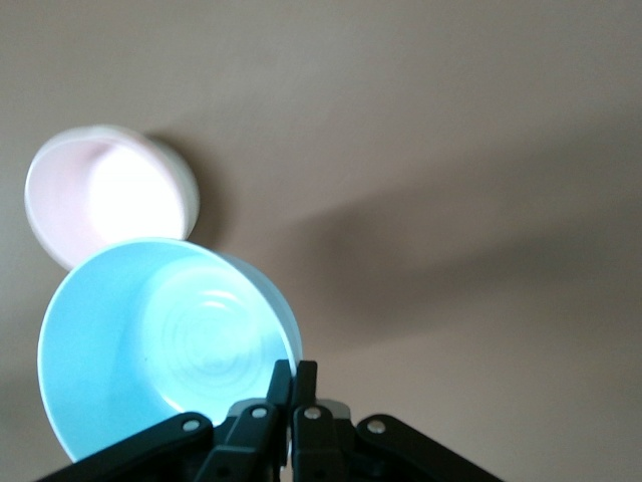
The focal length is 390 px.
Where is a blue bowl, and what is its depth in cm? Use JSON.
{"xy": [162, 328], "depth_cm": 19.8}
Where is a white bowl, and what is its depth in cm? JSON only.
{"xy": [103, 186], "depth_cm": 31.8}
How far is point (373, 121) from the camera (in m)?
0.290
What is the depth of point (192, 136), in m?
0.317
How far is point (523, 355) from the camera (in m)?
0.326
